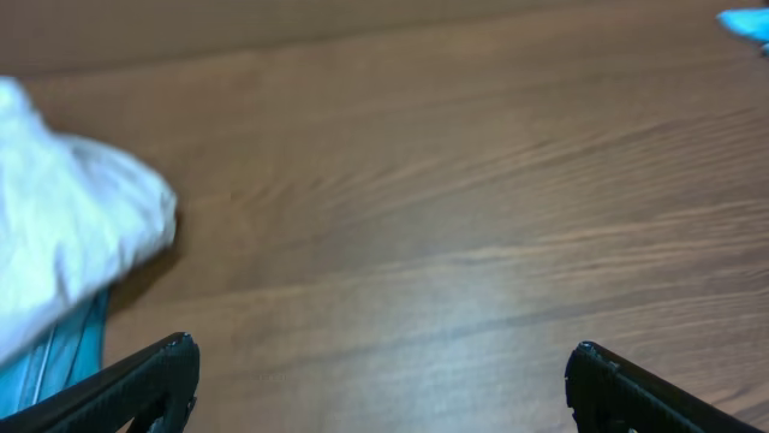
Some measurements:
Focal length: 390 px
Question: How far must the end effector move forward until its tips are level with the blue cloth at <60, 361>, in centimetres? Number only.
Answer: 16.4

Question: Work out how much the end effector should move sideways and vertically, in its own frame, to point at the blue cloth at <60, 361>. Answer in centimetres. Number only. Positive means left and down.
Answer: 27.0, 17.7

